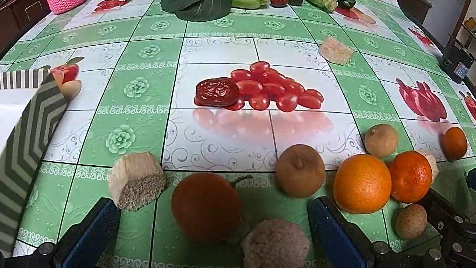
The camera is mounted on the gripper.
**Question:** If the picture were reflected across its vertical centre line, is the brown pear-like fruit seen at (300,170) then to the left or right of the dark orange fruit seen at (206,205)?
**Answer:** Left

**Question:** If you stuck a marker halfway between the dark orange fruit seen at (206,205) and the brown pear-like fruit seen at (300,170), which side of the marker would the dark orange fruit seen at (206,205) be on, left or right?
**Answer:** Left

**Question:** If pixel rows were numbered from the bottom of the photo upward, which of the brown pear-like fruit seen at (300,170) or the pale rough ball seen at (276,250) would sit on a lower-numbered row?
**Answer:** The pale rough ball

